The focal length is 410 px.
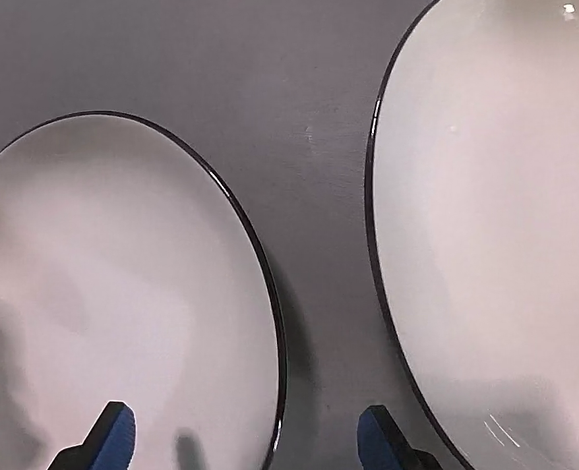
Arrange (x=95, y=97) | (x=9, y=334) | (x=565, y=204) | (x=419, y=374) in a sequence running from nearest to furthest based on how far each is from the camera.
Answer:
(x=419, y=374) → (x=565, y=204) → (x=9, y=334) → (x=95, y=97)

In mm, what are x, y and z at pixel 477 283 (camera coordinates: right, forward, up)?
(57, 114, -12)

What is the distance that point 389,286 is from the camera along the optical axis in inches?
3.74

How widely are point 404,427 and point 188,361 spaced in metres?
0.083

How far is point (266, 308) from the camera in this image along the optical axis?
114mm

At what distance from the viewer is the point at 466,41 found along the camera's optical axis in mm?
107

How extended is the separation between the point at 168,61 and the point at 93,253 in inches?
3.58

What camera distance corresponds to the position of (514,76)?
113 mm

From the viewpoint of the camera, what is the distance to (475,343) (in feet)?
0.350

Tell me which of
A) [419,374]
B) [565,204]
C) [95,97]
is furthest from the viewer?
[95,97]

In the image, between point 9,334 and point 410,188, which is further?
point 9,334

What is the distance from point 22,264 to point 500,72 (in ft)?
0.658

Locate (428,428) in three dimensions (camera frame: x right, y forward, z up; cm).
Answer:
(5.2, 12.8, -6.6)

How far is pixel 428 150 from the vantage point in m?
0.108

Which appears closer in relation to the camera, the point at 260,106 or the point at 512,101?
the point at 512,101

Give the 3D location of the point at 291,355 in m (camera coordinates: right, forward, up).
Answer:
(0.001, 0.140, -0.043)

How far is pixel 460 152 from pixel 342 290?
62mm

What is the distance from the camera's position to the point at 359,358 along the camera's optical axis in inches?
5.34

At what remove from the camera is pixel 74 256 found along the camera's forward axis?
15.2 cm

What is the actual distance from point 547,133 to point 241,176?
11.3cm

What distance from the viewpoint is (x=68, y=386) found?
5.73 inches

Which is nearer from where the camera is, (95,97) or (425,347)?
(425,347)

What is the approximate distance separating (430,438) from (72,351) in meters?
0.148
